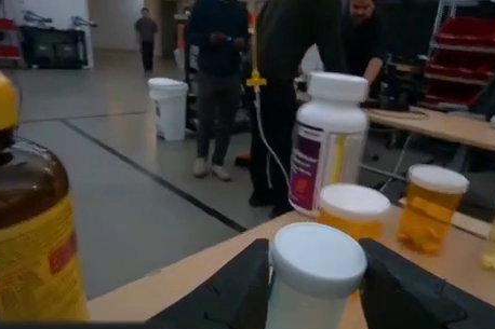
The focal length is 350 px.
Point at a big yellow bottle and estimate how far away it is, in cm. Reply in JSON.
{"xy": [9, 278], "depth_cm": 10.7}
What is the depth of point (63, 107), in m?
4.26
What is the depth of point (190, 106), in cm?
391.0
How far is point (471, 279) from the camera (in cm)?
27.0
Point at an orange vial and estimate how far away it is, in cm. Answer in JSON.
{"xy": [437, 189], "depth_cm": 27.7}
